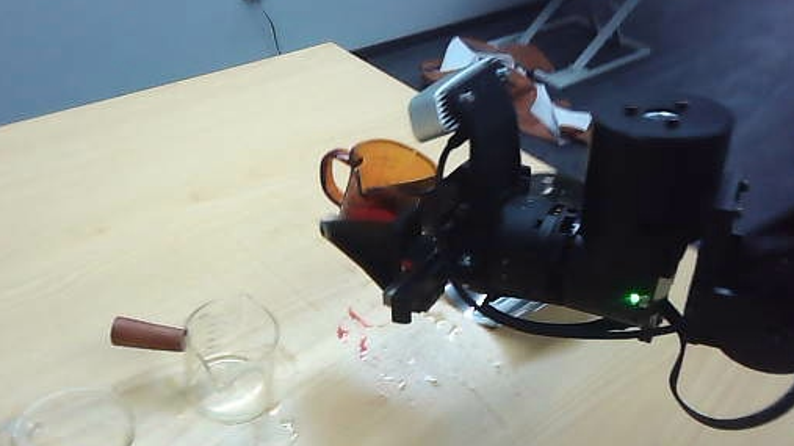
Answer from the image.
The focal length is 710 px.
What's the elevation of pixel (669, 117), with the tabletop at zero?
It's 9.3 in up.
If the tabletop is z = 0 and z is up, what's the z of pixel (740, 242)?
Its height is 7.7 in.
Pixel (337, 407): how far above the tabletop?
It's 0.0 in up.
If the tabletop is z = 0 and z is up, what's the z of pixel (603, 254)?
Its height is 6.6 in.
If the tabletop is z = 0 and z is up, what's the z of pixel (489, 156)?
It's 7.3 in up.
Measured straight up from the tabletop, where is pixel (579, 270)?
Its height is 6.0 in.
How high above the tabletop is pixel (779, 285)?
Its height is 7.4 in.
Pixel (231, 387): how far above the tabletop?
It's 0.0 in up.
